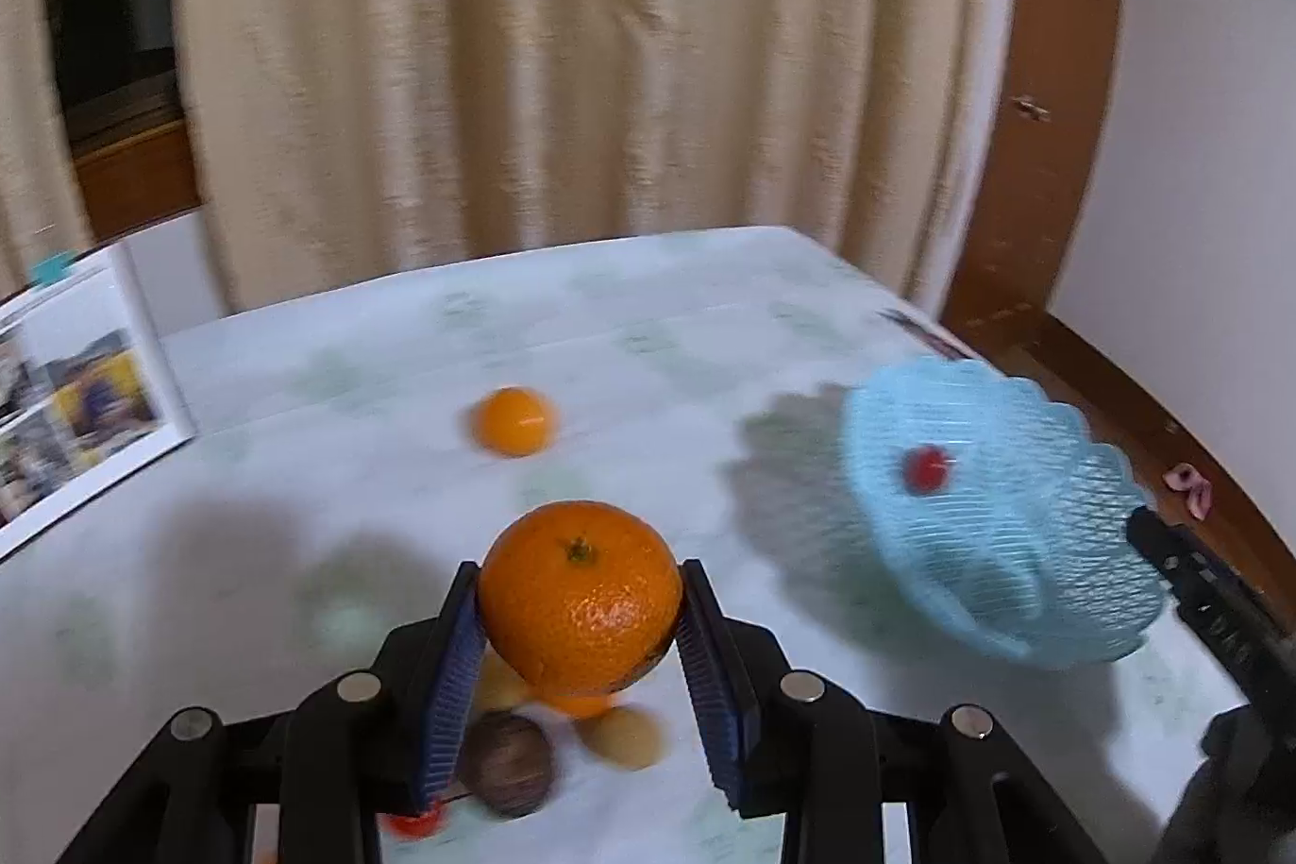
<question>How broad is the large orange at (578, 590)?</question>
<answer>3.7cm</answer>
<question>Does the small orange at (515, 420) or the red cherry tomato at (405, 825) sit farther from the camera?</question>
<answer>the small orange</answer>
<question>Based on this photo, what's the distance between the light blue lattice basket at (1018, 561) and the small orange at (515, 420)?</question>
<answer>29.7cm</answer>
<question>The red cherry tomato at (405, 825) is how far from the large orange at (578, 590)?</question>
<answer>13.9cm</answer>
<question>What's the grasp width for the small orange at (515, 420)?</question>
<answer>4.6cm</answer>
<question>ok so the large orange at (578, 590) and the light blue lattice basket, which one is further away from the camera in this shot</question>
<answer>the light blue lattice basket</answer>
